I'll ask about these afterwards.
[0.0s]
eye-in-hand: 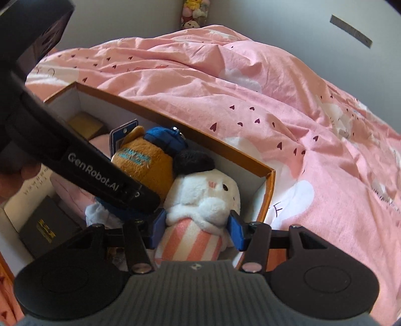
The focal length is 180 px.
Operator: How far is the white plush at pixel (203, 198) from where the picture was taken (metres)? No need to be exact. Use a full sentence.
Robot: The photo places the white plush at pixel (203, 198) at a depth of 0.14m.
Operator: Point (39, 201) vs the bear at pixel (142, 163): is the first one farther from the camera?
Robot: yes
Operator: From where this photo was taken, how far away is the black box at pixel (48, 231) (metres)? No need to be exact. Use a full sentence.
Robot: The black box at pixel (48, 231) appears at a camera distance of 0.16m.
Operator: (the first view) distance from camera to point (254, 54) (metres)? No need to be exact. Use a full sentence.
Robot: From where the picture was taken, point (254, 54) is about 0.44m away.
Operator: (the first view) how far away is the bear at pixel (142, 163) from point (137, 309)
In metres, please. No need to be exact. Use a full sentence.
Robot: The distance of point (137, 309) from the bear at pixel (142, 163) is about 0.13m.
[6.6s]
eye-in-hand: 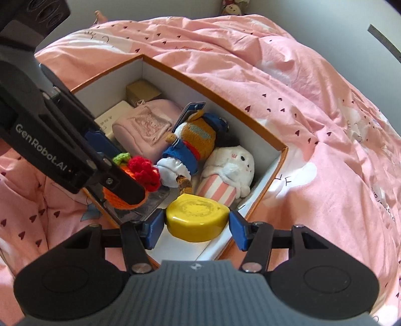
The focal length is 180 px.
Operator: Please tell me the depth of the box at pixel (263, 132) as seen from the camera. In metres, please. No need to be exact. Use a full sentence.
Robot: Relative to the camera, the box at pixel (263, 132) sits at a depth of 0.25m.
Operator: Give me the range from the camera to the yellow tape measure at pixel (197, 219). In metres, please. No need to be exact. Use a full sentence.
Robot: The distance from the camera to the yellow tape measure at pixel (197, 219) is 0.12m.
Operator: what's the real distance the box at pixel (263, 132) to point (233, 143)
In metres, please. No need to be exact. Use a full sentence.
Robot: The distance separating the box at pixel (263, 132) and point (233, 143) is roughly 0.05m.
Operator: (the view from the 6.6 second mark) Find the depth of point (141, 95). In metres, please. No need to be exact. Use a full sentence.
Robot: In camera coordinates, point (141, 95) has a depth of 0.30m.
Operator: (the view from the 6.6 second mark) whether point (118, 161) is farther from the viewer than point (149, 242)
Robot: yes
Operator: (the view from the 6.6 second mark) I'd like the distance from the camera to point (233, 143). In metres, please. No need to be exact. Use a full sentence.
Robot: Measured from the camera, point (233, 143) is 0.27m away.
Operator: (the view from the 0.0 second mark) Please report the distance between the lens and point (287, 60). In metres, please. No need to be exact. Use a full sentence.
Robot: The distance between the lens and point (287, 60) is 0.43m.
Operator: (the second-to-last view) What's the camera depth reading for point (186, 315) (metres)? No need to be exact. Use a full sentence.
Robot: Point (186, 315) has a depth from the camera of 0.04m.
